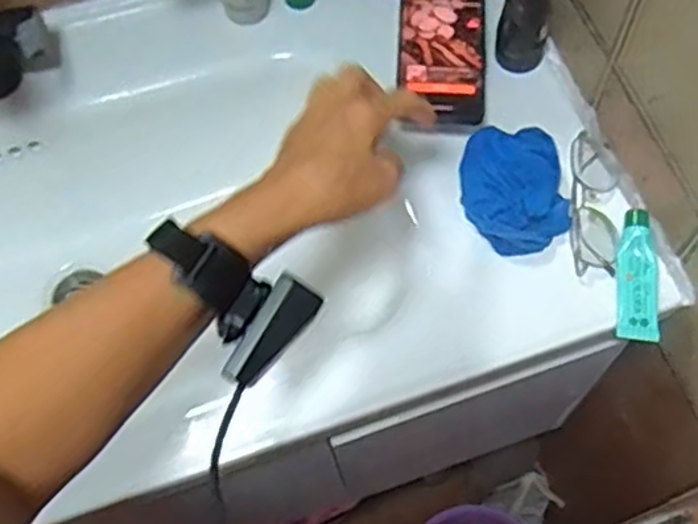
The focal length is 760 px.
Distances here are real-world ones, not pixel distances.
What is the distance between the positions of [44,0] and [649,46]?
0.55 metres

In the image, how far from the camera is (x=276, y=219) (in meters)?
0.44

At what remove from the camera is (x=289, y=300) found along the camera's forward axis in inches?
17.80

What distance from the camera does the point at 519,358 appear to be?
58.4 centimetres

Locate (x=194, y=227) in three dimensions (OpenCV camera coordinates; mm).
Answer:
(-85, -19, 432)

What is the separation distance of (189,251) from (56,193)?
15.72 inches

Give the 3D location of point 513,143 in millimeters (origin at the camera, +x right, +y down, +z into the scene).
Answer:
(138, -98, 618)

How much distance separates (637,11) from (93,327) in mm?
452

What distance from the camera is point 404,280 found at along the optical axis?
66.4 cm

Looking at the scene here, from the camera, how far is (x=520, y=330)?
1.949 ft

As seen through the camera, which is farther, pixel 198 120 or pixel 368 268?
pixel 198 120

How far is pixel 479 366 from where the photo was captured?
0.58 m

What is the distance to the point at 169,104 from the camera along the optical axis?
754 mm

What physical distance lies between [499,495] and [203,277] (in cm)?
94.0

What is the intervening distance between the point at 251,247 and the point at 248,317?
0.04m

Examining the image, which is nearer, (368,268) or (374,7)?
(368,268)

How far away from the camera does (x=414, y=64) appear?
65.7 centimetres

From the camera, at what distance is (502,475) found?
120.5cm

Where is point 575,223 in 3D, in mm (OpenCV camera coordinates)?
(194, -32, 633)

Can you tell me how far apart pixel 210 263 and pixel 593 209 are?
0.36 metres
